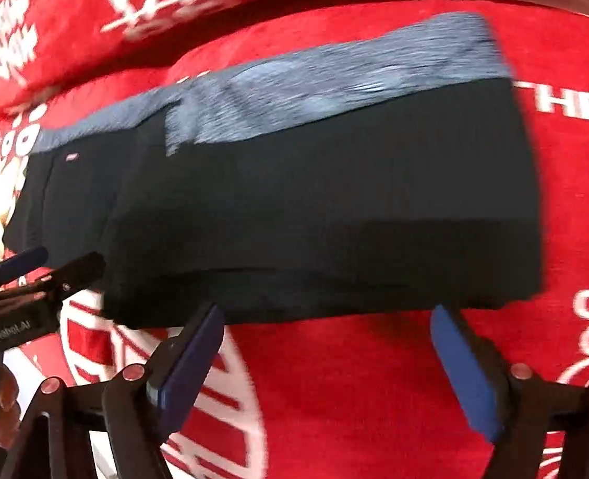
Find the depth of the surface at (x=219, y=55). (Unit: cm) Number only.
27.1
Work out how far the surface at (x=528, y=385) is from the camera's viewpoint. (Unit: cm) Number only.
6.1
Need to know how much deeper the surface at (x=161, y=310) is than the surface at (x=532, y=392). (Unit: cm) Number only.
16.1
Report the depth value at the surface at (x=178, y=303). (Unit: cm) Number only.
21.3
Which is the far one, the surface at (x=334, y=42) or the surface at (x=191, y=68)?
surface at (x=191, y=68)
